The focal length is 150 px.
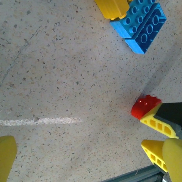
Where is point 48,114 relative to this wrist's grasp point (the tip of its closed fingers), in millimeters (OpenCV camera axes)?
(-54, -5, 95)

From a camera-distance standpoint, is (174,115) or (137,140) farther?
(137,140)

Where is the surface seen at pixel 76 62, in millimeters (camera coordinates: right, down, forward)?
(-18, -37, 188)

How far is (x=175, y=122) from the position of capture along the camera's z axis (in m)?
0.186

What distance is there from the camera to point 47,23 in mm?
156

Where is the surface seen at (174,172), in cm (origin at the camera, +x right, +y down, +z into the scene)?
(4.6, 4.6, 8.3)

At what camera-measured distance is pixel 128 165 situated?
1.089ft

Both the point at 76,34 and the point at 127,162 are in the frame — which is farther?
the point at 127,162

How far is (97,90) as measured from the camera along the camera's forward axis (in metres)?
0.220

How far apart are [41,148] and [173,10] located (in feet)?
1.023

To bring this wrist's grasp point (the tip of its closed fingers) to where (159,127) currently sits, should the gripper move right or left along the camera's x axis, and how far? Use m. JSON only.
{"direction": "right", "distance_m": 0.099}

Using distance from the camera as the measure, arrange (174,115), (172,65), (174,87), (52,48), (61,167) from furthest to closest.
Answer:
(174,87) → (172,65) → (61,167) → (174,115) → (52,48)

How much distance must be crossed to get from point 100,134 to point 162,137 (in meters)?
0.214

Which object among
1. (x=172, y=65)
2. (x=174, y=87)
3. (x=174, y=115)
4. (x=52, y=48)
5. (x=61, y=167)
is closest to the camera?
(x=52, y=48)

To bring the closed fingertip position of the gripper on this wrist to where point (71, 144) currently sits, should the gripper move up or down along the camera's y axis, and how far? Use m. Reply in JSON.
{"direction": "down", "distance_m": 0.048}

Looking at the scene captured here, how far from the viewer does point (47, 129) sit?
194 millimetres

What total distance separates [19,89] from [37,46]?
51 millimetres

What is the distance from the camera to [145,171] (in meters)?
0.387

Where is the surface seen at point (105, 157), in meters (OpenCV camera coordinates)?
(0.028, 0.125, 0.279)

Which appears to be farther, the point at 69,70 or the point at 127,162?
the point at 127,162

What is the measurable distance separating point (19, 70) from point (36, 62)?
2.0 cm

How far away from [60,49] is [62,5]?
0.046m

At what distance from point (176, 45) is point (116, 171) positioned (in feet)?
0.945

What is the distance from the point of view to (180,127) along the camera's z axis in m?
0.182

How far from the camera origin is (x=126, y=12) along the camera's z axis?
0.564ft

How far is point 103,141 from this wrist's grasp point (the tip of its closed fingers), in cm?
17.8

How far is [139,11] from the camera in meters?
0.193
